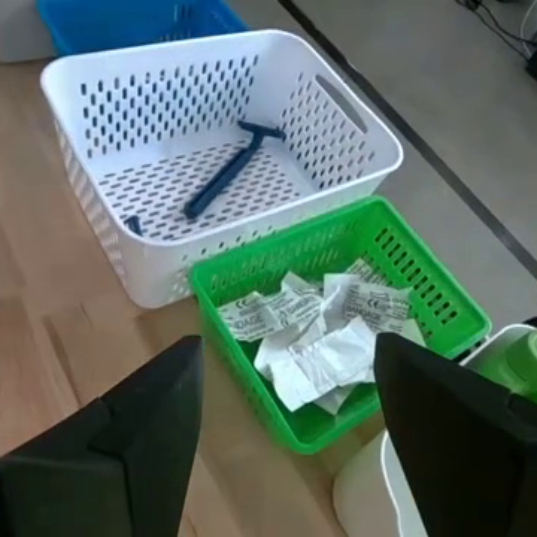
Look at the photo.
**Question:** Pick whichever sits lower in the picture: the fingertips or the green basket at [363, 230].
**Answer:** In the picture, the fingertips appear lower than the green basket at [363, 230].

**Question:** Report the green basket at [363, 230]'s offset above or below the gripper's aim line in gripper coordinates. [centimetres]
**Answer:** The gripper should go 3.9cm down.

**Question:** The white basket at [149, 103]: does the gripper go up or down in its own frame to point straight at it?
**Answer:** It's up in the gripper's frame.

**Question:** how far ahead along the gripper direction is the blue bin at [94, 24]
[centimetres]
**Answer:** 33.9cm ahead.

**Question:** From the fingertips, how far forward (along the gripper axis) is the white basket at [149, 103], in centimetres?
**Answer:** 26.5cm forward.

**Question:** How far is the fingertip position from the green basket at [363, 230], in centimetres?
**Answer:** Around 24.4cm, I'd say.

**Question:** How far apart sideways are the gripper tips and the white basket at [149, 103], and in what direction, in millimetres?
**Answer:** Approximately 83mm left.

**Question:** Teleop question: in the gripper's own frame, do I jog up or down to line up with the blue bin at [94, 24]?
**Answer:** Move the gripper up.

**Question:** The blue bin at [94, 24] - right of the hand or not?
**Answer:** no

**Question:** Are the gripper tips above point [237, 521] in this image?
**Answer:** Yes.

